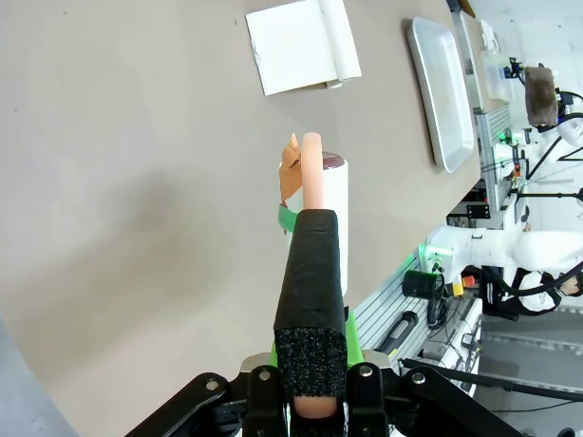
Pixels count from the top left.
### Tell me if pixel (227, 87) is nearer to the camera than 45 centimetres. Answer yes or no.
Yes.

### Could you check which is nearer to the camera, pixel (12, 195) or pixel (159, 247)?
Pixel (12, 195), it seems.

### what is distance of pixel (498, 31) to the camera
Roughly 267.2 centimetres from the viewpoint.

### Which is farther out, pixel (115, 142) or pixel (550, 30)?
Pixel (550, 30) is farther.

